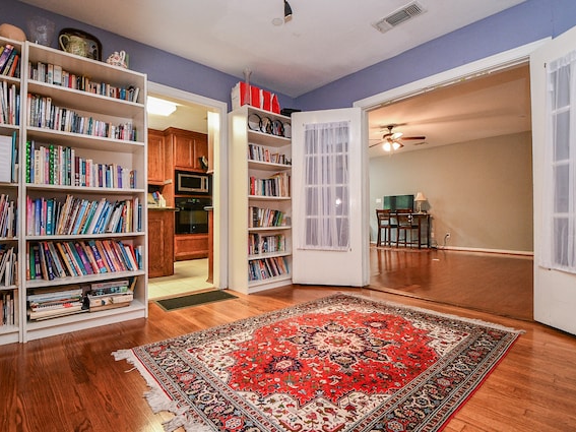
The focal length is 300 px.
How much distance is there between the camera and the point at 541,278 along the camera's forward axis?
240 centimetres

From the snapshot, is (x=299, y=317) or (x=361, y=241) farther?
(x=361, y=241)

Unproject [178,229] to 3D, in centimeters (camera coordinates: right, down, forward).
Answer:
(-220, 26, 581)

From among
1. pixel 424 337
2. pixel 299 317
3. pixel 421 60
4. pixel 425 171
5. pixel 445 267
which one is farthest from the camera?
pixel 425 171

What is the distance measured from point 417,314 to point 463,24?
105 inches

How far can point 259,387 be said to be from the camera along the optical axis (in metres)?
1.46

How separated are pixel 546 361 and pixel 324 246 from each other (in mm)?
2186

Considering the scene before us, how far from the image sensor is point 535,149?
2.44 metres

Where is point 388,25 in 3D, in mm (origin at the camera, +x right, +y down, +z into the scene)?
(924, -1762, 2799)

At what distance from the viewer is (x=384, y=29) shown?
2.86m

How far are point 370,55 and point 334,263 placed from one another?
2.41 metres

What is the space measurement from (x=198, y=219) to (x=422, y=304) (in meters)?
4.55

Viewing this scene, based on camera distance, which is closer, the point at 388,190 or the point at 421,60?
the point at 421,60

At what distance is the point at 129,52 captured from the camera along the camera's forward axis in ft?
9.23

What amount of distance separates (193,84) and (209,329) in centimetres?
260

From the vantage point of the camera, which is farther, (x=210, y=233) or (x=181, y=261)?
(x=181, y=261)

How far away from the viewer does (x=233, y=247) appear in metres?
3.50

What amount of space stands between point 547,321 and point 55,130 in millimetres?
3978

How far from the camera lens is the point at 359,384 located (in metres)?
1.50

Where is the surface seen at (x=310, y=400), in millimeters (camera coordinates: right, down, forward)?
(98, 845, 1360)

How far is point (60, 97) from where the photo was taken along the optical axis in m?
2.23

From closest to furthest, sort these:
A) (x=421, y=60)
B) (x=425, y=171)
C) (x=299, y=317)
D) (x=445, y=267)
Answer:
1. (x=299, y=317)
2. (x=421, y=60)
3. (x=445, y=267)
4. (x=425, y=171)

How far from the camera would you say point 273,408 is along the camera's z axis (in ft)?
4.29
